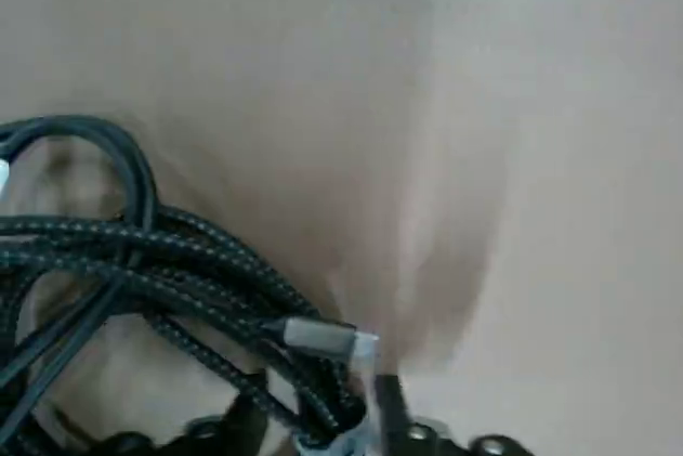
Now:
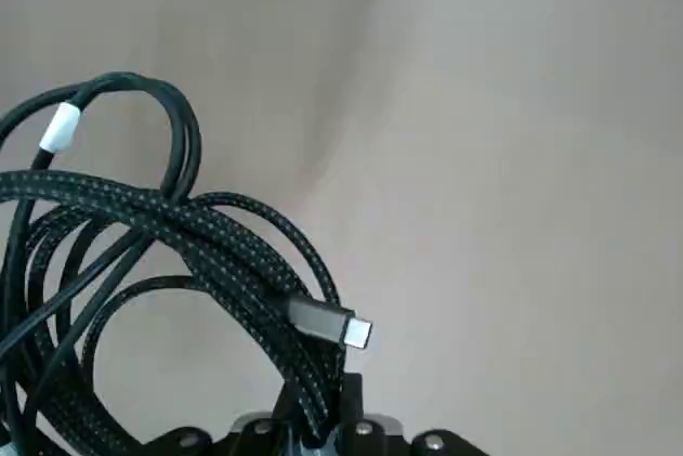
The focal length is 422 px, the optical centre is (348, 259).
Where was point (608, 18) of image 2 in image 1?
out of view
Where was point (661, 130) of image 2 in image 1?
out of view
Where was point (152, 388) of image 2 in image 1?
out of view
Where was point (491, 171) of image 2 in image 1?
out of view
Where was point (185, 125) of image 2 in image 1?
moved
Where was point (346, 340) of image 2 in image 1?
moved
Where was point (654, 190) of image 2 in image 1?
out of view
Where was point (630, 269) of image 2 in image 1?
out of view
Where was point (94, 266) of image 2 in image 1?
moved
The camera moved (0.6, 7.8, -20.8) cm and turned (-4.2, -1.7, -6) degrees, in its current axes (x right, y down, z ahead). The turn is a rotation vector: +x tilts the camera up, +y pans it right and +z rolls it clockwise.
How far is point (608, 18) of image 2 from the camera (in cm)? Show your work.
In image 1: out of view, so can't triangulate
Estimated depth ~ 31.0 cm
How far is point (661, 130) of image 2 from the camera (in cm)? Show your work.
In image 1: out of view, so can't triangulate
Estimated depth ~ 33.4 cm
